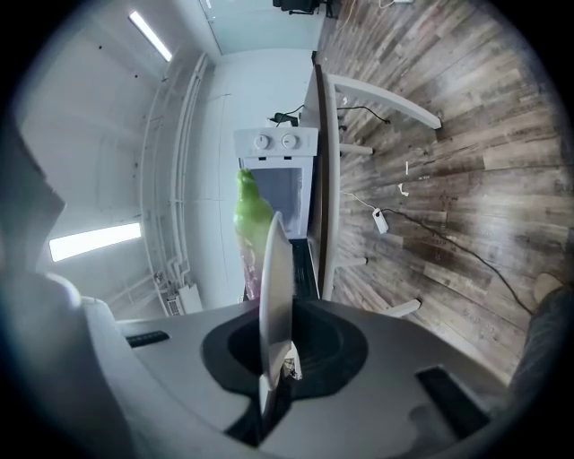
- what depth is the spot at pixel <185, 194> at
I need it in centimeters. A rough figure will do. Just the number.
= 241
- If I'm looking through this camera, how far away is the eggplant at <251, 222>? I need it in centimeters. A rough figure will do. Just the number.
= 10
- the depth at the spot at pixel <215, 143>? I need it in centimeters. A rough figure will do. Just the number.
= 230
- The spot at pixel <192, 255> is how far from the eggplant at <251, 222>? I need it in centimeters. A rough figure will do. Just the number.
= 334
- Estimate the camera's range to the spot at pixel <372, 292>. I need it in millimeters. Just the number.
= 1169
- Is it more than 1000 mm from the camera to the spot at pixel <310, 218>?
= no
